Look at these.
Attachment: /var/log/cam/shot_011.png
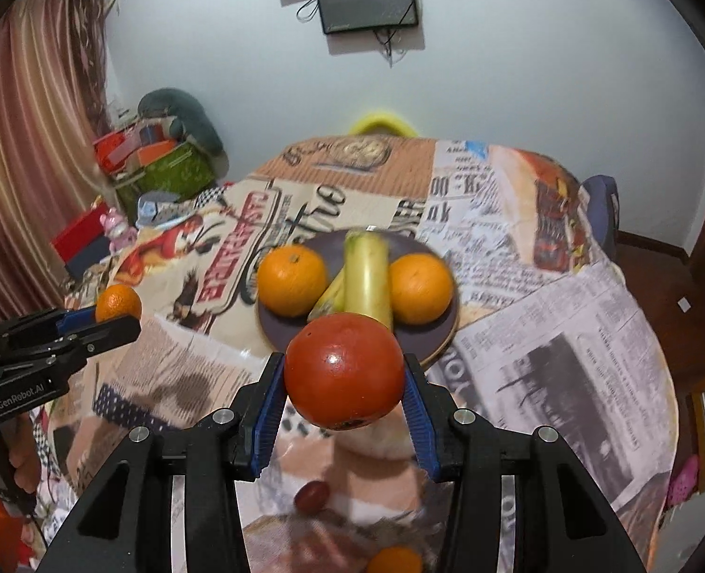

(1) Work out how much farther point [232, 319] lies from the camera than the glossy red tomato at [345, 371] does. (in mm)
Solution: About 184 millimeters.
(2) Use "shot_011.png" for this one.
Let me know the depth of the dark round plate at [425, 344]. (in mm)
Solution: About 234 millimeters.
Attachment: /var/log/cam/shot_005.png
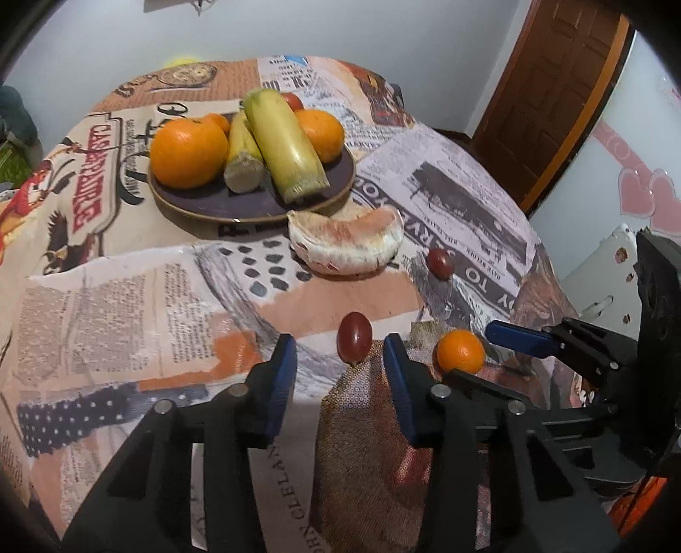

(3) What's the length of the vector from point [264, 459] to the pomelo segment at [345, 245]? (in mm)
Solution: About 134 millimeters.
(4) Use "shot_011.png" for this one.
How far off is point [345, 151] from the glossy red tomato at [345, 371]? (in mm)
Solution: About 542 millimeters.
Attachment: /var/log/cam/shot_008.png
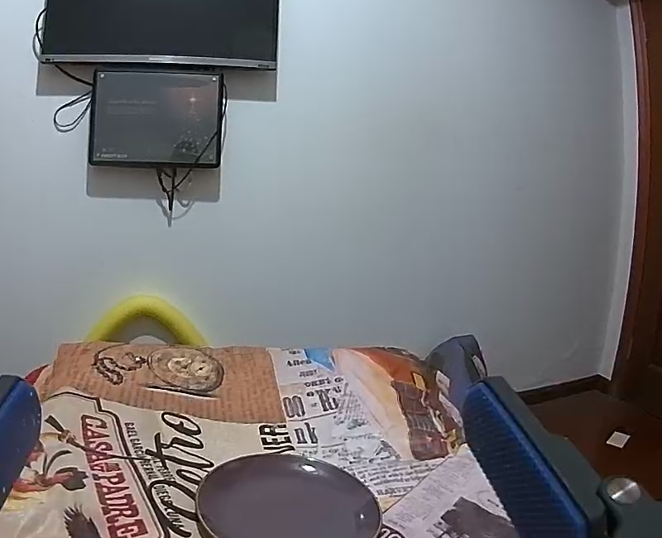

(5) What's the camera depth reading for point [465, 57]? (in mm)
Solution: About 1735 millimeters.
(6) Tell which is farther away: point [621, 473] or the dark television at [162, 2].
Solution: Point [621, 473].
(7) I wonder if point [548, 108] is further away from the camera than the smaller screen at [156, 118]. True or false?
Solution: True.
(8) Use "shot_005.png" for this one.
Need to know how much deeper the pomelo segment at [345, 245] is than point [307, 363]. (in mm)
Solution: About 31 millimeters.
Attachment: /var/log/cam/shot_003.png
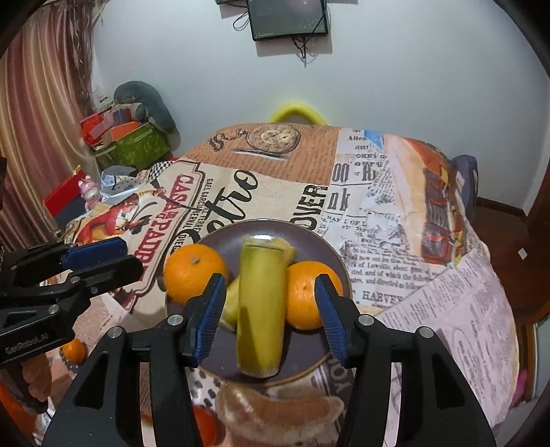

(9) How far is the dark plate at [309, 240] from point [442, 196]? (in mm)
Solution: About 285 millimeters.
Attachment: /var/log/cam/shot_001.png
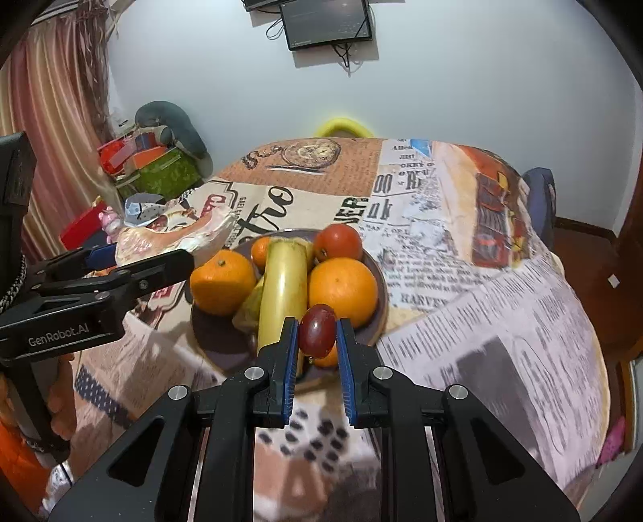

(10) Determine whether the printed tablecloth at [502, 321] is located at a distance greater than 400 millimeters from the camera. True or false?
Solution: False.
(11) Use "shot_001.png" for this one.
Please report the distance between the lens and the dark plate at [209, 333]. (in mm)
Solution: About 217 millimeters.
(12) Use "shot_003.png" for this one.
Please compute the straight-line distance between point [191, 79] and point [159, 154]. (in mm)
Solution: About 610 millimeters.
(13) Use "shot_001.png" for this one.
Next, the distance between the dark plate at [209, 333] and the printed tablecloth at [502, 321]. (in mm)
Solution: About 280 millimeters.
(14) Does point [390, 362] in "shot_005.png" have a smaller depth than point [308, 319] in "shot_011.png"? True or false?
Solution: True.
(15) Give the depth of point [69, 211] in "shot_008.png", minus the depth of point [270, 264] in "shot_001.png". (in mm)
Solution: 1191 millimeters.
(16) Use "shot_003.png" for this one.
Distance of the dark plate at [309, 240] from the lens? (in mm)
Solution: About 243 millimeters.
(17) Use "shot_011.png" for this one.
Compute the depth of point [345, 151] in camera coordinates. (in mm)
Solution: About 546 millimeters.
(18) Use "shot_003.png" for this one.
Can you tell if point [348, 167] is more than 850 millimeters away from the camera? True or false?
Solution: False.
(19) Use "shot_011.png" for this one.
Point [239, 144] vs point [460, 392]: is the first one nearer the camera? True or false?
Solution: False.
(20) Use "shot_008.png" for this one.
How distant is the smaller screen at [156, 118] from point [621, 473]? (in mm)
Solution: About 1992 millimeters.
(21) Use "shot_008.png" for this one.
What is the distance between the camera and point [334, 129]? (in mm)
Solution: About 1618 millimeters.
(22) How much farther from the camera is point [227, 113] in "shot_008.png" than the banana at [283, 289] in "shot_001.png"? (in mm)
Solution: 1312 millimeters.
